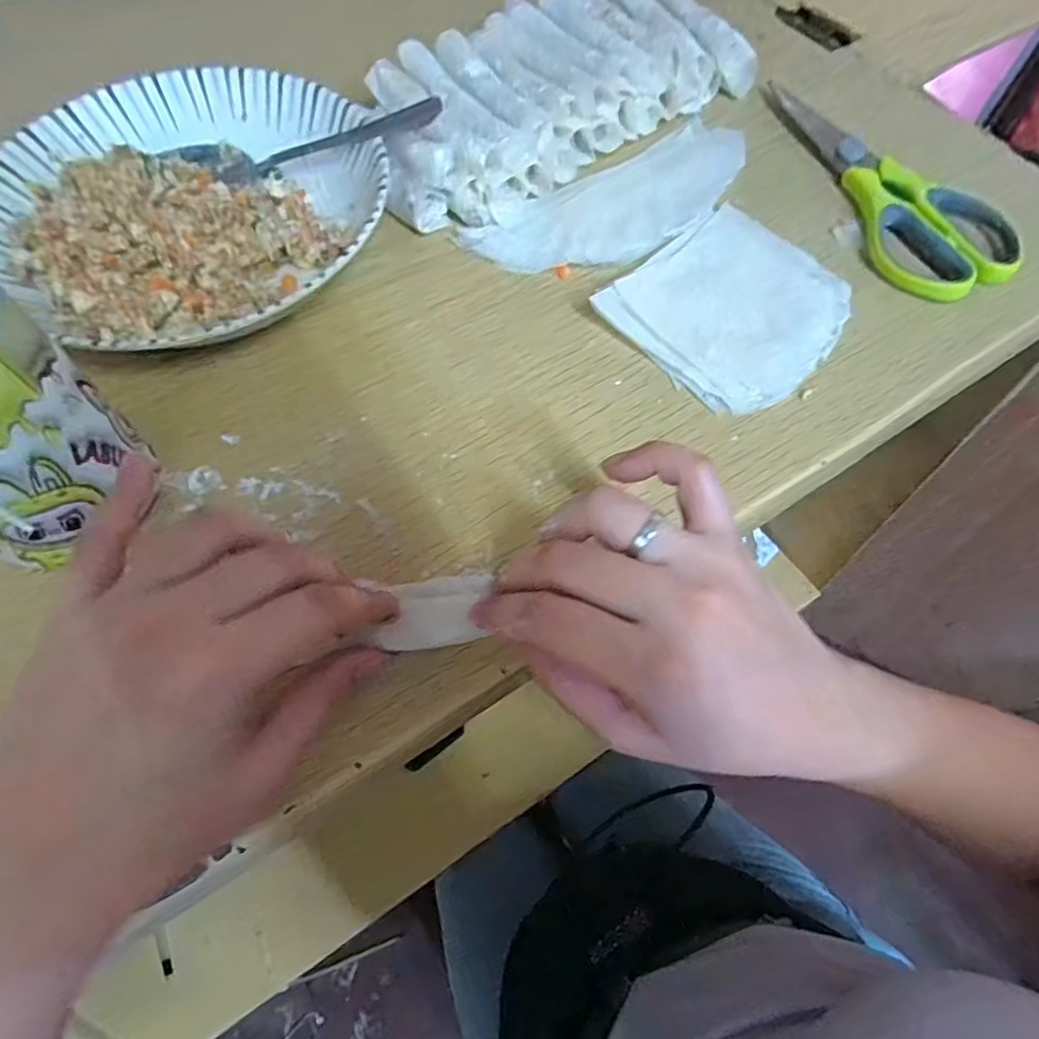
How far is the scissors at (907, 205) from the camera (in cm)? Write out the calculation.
Edge pixels: (768, 103), (1022, 247)
Actual span parallel to the image plane ≈ 17.2 cm
Span in pixels = √((1022 - 768)² + (247 - 103)²) = 292 px
Focal length ≈ 620 px
Distance = focal length · actual span / span in pixels = 620 · 17.2 / 292 = 36.5 cm
